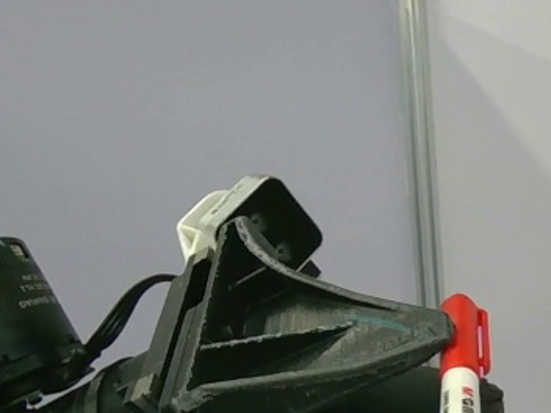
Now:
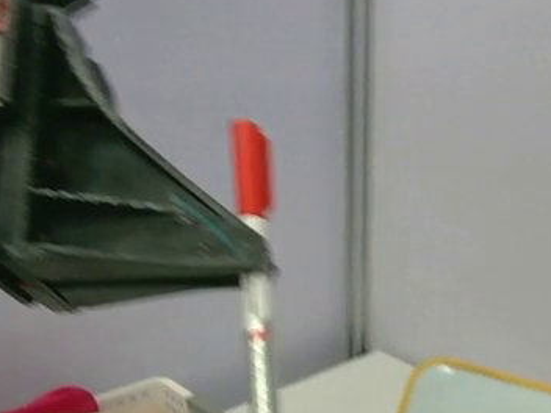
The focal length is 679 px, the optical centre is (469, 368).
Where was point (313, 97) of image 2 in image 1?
hidden
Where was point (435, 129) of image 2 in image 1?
[505, 386]
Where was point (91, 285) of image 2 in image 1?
moved
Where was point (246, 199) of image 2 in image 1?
moved
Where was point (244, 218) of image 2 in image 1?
moved
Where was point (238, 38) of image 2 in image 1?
hidden
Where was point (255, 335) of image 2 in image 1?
moved
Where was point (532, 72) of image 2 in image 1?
out of view
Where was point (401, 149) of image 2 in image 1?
hidden
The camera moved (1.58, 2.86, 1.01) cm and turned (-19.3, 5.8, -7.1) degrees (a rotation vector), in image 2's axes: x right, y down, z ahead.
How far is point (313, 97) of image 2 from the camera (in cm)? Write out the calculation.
Match in image 1: hidden, so can't triangulate
Depth ≈ 88.9 cm
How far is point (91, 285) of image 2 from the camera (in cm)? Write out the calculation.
Match in image 1: it moved, so can't triangulate
Depth ≈ 24.9 cm
